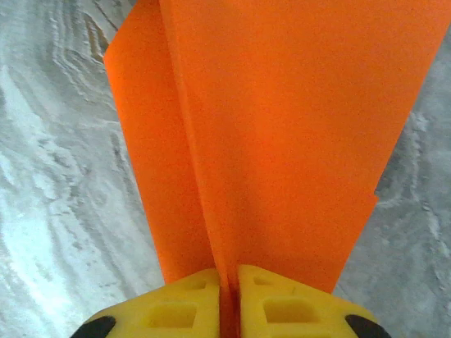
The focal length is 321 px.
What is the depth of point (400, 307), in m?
0.097
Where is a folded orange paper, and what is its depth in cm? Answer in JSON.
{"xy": [291, 112], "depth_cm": 10.3}
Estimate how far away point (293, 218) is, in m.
0.099
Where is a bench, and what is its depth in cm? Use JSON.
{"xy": [30, 211], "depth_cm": 9.8}
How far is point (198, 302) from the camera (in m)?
0.070
